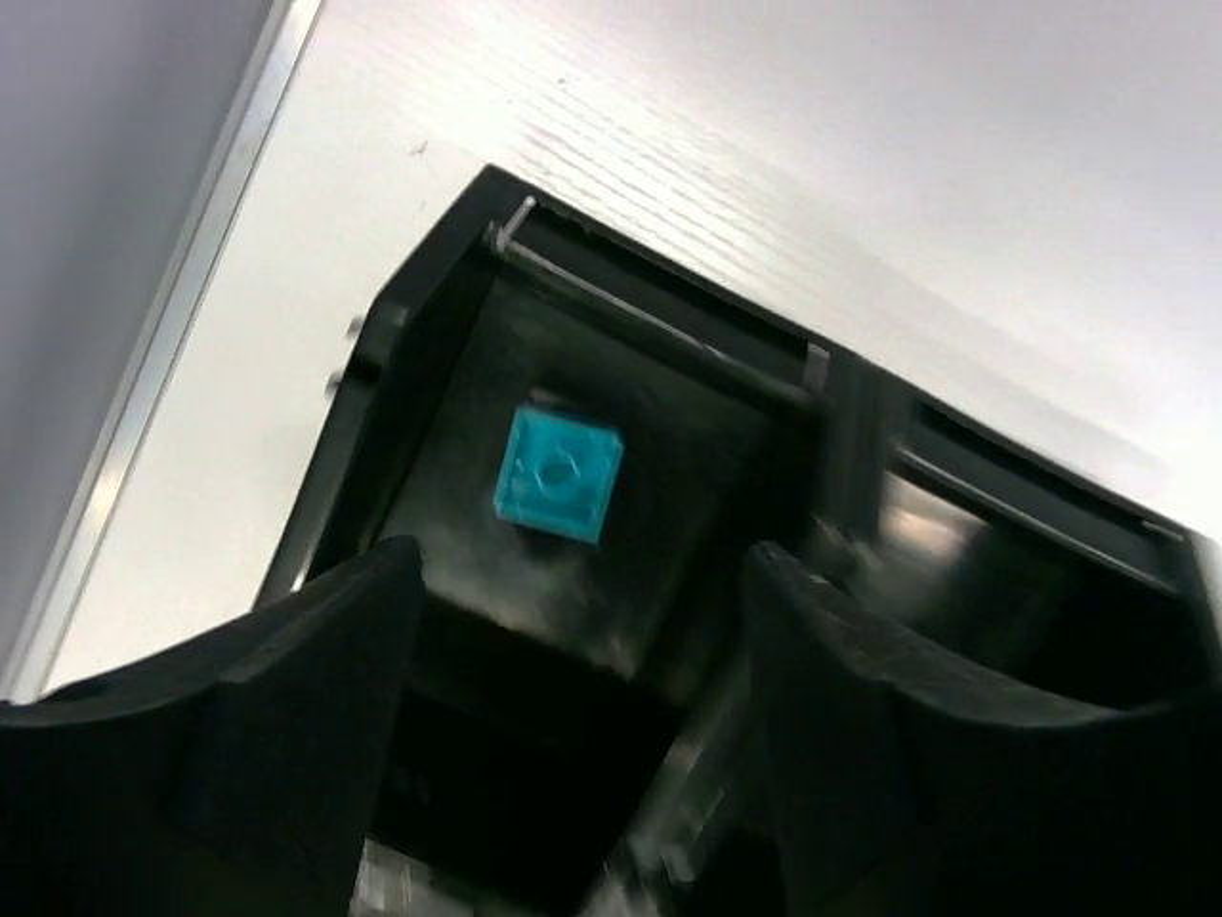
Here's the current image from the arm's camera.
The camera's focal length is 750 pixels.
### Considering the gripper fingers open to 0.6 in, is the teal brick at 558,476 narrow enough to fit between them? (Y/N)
N

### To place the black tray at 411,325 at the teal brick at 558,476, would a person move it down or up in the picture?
down

